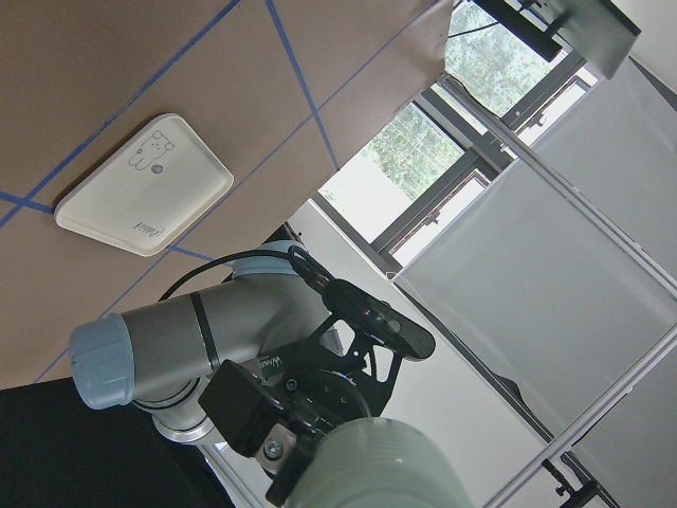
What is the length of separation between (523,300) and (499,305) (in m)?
0.121

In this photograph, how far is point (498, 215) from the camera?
102.64 inches

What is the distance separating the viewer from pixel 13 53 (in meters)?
0.451

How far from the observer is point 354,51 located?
918 mm

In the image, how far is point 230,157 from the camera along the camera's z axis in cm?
89.1

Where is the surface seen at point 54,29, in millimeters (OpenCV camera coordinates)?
(-269, -215, 462)

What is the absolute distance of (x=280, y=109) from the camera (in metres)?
0.891

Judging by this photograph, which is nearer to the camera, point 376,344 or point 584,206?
point 376,344

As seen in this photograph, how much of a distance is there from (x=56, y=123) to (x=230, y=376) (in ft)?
1.419

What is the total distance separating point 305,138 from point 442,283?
5.743 feet

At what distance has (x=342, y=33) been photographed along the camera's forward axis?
84.1 cm

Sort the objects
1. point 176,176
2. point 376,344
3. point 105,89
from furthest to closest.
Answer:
point 176,176 > point 105,89 > point 376,344

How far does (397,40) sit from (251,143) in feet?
1.263

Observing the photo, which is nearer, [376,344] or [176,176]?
[376,344]

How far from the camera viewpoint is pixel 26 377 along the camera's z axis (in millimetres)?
979

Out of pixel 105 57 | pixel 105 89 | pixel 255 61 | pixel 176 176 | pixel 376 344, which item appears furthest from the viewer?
pixel 176 176

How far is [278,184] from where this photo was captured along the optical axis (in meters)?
1.154

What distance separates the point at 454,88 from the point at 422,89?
0.087m

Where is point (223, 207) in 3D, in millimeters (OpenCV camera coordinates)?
(-242, -102, 1036)

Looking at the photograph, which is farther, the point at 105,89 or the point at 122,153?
the point at 122,153

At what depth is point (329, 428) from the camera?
0.939ft

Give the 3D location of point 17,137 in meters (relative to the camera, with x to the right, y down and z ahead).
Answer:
(-0.345, -0.128, 0.526)

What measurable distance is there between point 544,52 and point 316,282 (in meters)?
0.979
